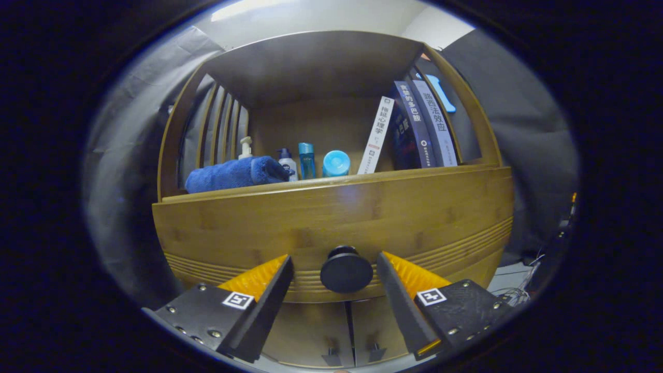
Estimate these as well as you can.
Does the spot at pixel (261, 116) appear closer to the camera than the spot at pixel (262, 226) in this picture? No
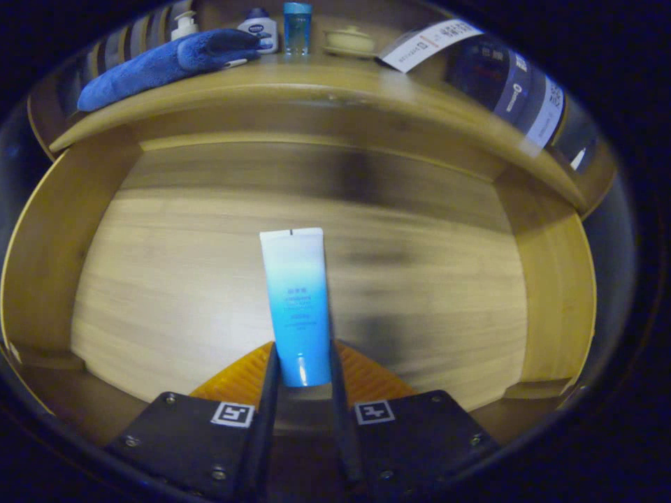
Does the spot at pixel (137, 313) appear closer to the camera than the spot at pixel (145, 212) in this picture? Yes
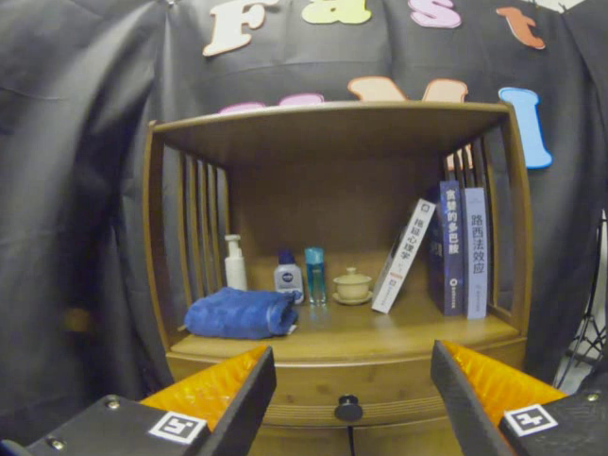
Does the folded blue towel at (241, 314) appear closer to the camera than the spot at pixel (219, 103) in this picture? Yes
